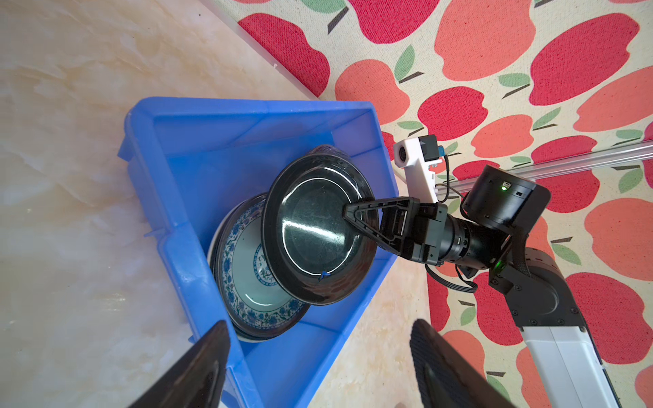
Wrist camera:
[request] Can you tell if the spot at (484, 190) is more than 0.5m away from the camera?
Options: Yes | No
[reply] No
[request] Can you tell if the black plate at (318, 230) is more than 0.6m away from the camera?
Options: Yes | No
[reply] No
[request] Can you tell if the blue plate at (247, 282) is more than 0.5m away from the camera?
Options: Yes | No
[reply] No
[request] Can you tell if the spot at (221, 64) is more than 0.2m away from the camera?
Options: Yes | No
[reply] Yes
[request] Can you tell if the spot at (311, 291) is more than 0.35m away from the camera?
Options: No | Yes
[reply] No
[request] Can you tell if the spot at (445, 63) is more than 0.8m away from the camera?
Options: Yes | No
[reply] No
